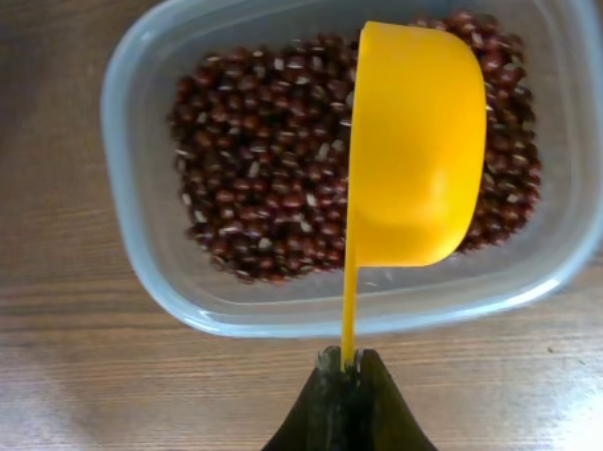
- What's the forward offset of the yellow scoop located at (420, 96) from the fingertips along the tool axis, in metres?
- Around 0.03 m to go.
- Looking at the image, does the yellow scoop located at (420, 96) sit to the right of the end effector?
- yes
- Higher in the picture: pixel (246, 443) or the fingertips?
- The fingertips are higher in the picture.
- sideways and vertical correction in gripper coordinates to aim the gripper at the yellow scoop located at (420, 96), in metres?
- It's 0.01 m right and 0.05 m up in the gripper's frame.
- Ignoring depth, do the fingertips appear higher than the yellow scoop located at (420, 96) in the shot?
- No.
